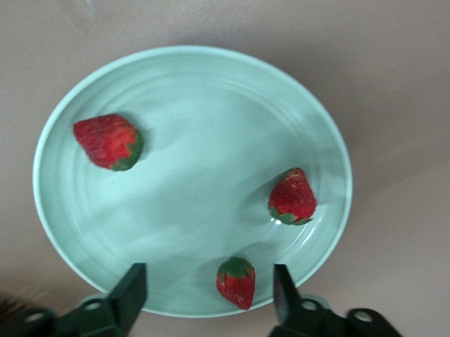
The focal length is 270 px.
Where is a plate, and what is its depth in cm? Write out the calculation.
Position in the image: (190, 83)
Opposite edges: (33, 182), (351, 182)
Size in the image = 351 - 33 = 318 px
Real size: about 19.0 cm
Distance from the camera = focal length * real size / size in the image = 270 * 19.0 / 318 = 16.1 cm
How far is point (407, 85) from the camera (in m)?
0.171
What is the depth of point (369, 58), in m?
0.163
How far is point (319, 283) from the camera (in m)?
0.245
